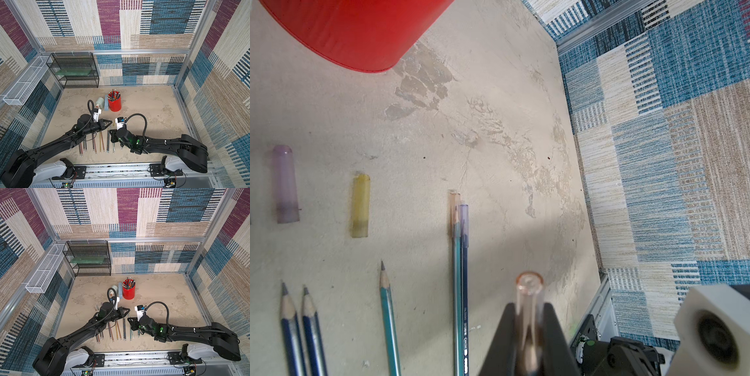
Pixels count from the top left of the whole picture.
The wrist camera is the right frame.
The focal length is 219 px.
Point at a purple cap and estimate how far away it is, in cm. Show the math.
Position in the image: (285, 183)
Opposite edges: (279, 145), (288, 222)
Span in pixels = √((288 − 279)² + (222 − 145)²) = 78 px
Actual span ≈ 4.9 cm
Distance from the camera = focal length × actual span ÷ span in pixels = 219 × 4.9 ÷ 78 = 13.8 cm
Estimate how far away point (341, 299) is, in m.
0.16
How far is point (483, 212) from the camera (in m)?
0.30
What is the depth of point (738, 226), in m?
0.53
